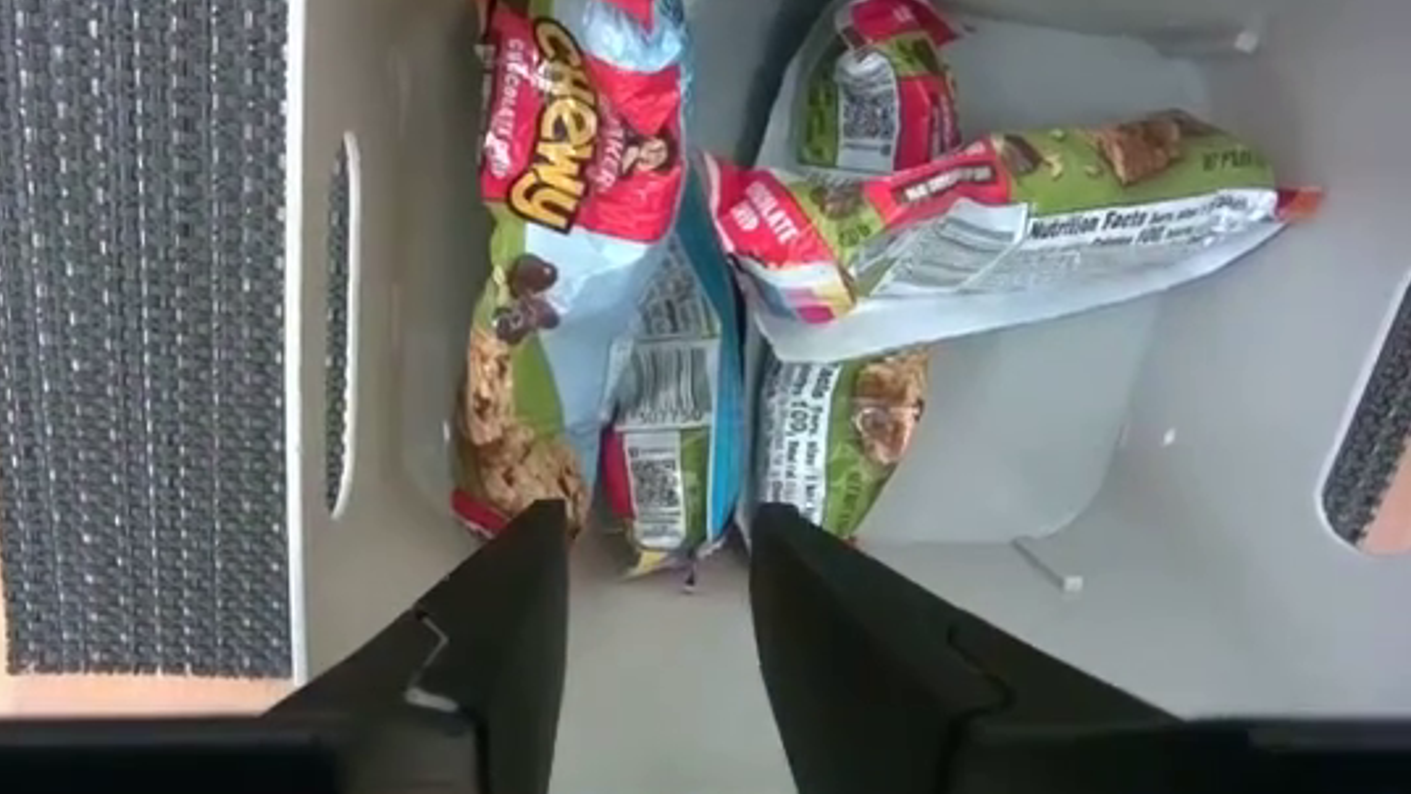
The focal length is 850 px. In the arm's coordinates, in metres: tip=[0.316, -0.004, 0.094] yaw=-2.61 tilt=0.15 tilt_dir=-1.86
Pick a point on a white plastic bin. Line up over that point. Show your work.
White plastic bin: at (1246, 619)
Spot straight below the gripper: (603, 413)
Error right in the image ~ 0.129 m
Error up in the image ~ -0.042 m
Image right, in the arm's axes = (cos(yaw), sin(yaw)) = (cos(-2.61), sin(-2.61)) = (-0.862, -0.507)
Image up, in the arm's axes = (-sin(yaw), cos(yaw)) = (0.507, -0.862)
Move = error right * image right + error up * image up = 0.129 * (-0.862, -0.507) + (-0.042) * (0.507, -0.862) = (-0.132, -0.029) m
Goal = tip + move = (0.316, -0.004) + (-0.132, -0.029) = (0.184, -0.033) m
Length of the move = sqrt((-0.132)**2 + (-0.029)**2) = 0.135 m
Lined up before the move (within 0.02 m)? 0.135 >= 0.02, so no
